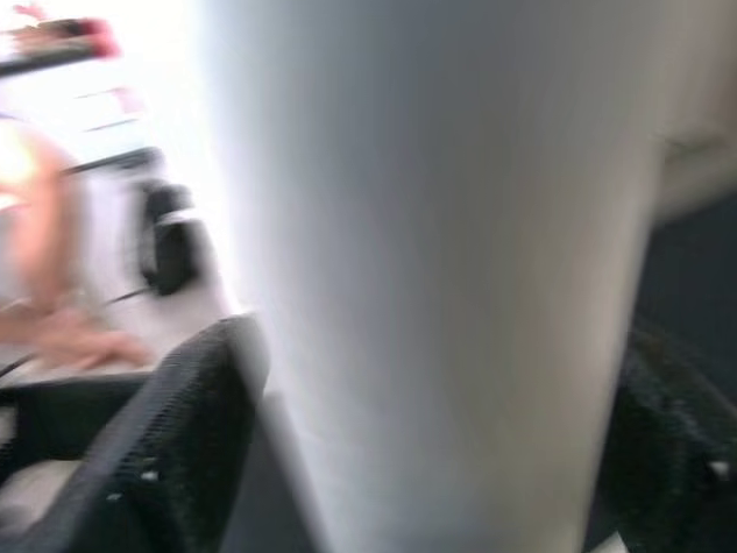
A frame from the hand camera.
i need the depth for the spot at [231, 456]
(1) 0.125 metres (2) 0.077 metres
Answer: 2
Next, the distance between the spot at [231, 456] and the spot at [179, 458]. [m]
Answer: 0.016 metres
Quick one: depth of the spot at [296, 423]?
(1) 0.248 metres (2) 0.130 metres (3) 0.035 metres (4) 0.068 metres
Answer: 4
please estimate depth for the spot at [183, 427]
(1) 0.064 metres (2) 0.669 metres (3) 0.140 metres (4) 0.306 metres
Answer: 1
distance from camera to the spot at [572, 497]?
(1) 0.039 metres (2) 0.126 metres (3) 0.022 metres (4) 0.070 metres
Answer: 4
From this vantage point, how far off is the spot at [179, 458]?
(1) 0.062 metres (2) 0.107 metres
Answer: 1
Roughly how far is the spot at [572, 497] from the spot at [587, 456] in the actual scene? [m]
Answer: 0.007 metres
